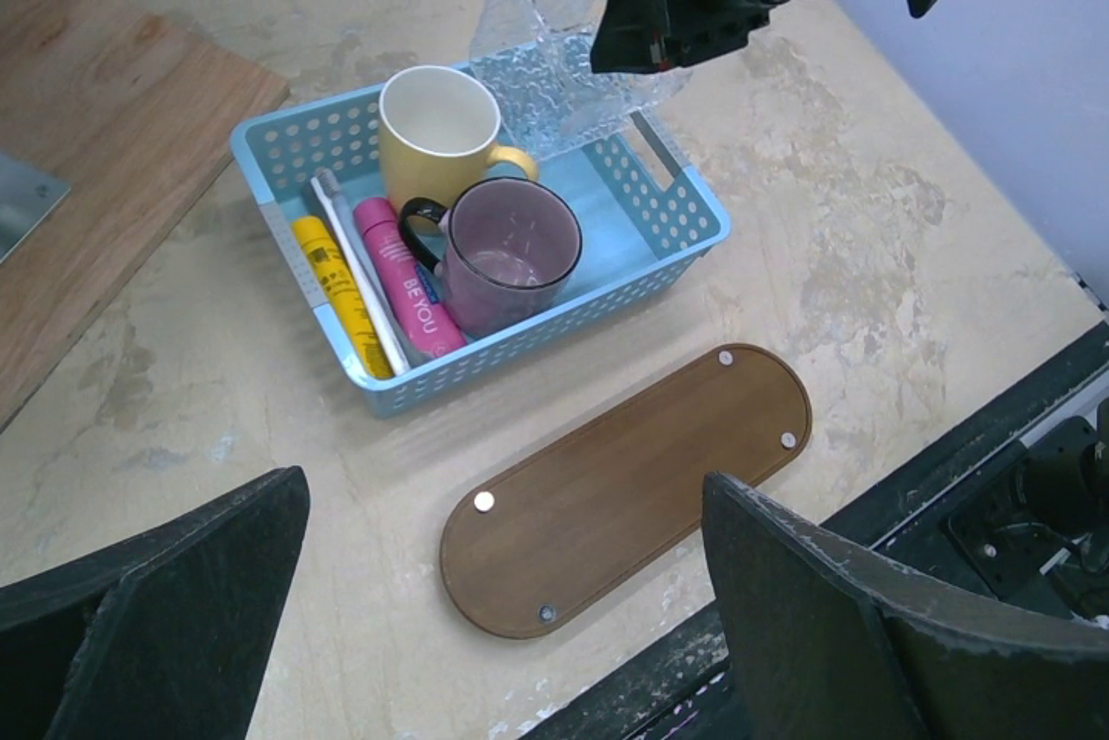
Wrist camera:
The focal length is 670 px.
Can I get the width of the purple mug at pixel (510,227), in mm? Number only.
102
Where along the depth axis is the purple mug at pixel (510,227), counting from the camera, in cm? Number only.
47.0
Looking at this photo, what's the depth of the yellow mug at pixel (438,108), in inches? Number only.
18.2
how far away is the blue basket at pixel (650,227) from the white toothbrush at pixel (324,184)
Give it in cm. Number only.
25.9
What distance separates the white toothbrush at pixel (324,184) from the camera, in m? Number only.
0.484
